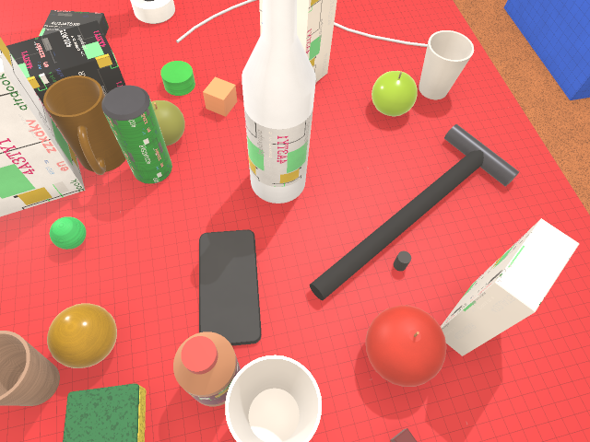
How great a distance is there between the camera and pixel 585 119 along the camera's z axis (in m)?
1.65

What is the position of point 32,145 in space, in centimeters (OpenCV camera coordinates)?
(-29.4, -8.4, 50.4)

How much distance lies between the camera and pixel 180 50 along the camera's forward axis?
73.8 cm

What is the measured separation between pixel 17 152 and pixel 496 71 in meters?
0.71

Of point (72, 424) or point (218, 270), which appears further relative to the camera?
point (218, 270)

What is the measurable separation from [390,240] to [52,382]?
408mm

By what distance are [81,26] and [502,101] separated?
65.4 cm

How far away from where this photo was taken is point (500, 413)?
0.48 meters

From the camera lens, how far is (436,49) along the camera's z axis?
67.9cm

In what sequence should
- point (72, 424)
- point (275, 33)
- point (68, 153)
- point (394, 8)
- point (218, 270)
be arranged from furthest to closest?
point (394, 8) > point (68, 153) > point (218, 270) > point (72, 424) > point (275, 33)

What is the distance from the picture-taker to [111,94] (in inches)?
19.94

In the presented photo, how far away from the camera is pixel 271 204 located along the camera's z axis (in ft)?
1.97

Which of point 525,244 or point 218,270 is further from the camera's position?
point 218,270

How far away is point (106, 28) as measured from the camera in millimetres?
748

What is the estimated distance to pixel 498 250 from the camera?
579 mm

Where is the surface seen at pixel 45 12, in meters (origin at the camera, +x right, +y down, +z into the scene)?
(-0.428, -0.358, 0.770)

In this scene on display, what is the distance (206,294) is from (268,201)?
0.15 metres
